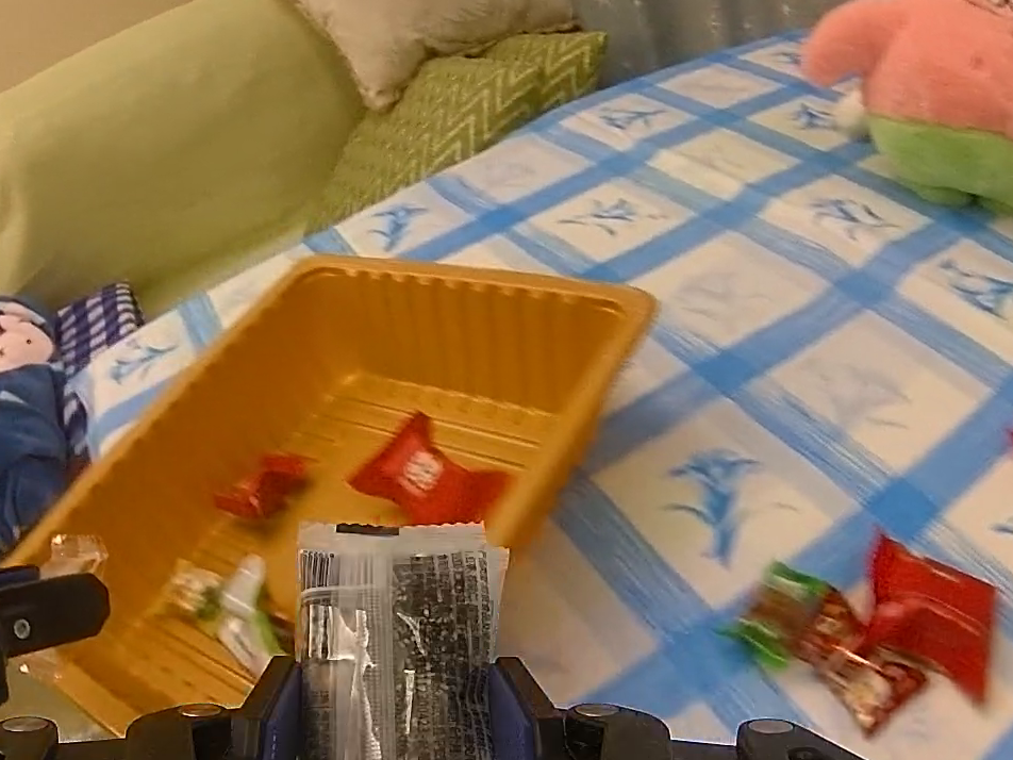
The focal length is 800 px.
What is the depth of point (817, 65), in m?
0.401
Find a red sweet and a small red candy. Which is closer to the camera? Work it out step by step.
Red sweet: at (435, 491), depth ≈ 34.3 cm
Small red candy: at (258, 495), depth ≈ 38.8 cm
Comparison: 34.3 < 38.8
Closer: red sweet
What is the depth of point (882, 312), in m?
0.367
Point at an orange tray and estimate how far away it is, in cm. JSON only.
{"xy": [512, 361], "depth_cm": 38.9}
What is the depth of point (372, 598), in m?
0.146
